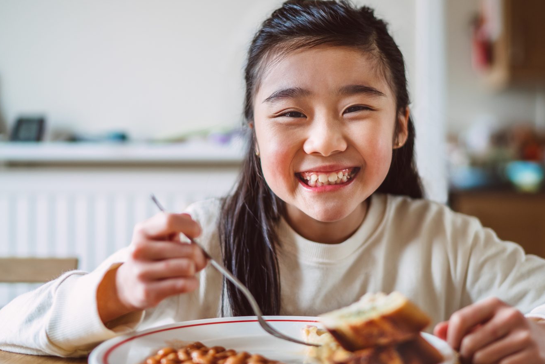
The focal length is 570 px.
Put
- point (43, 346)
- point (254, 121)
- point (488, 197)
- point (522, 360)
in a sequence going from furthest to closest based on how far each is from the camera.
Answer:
1. point (488, 197)
2. point (254, 121)
3. point (43, 346)
4. point (522, 360)

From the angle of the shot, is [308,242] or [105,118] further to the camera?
[105,118]

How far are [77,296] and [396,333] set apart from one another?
1.36ft

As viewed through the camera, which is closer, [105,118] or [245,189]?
[245,189]

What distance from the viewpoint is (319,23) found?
0.93 metres

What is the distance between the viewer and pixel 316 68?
2.89 ft

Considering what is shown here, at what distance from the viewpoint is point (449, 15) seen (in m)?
3.58

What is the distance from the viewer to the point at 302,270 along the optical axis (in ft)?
3.33

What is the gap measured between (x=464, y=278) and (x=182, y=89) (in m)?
1.54

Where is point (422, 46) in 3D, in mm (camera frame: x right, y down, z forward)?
(562, -506, 2121)

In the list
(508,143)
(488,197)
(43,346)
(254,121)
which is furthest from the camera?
(508,143)

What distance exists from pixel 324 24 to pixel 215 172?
4.53 ft

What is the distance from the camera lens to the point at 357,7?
1079 mm

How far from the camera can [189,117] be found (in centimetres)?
228

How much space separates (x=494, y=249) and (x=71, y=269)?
0.75 m

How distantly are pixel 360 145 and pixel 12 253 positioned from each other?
1841 mm

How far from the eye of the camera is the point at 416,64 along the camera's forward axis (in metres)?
2.13

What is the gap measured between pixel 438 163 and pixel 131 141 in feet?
3.93

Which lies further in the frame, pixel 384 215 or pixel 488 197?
pixel 488 197

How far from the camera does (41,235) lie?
227 centimetres

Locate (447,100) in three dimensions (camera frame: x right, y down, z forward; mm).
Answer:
(1108, -517, 3563)

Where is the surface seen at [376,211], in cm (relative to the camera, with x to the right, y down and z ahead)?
(20, 6, 108)

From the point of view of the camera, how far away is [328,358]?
0.64m
